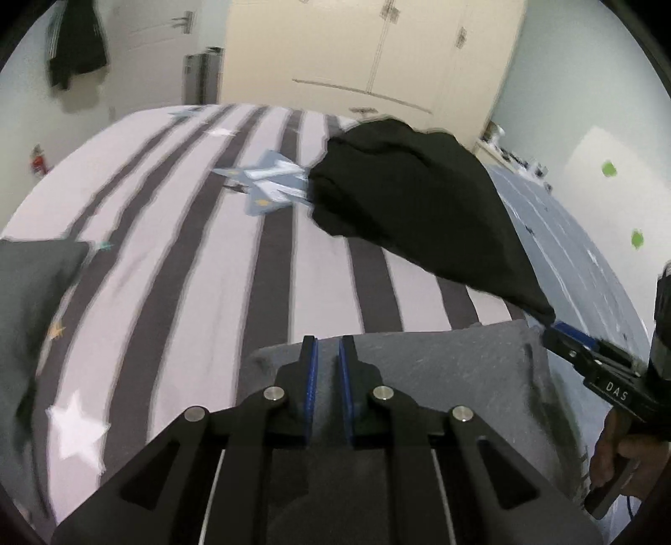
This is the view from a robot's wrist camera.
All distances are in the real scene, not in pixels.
Measured point to point, pixel (336, 185) and pixel (339, 224) are 4.8 centimetres apart.
The depth of pixel (193, 212) is 28.5 centimetres.
Pixel (339, 224) appears at a camera distance of 31.1 centimetres.
In camera coordinates, pixel (438, 64) has a depth of 95.4 centimetres.
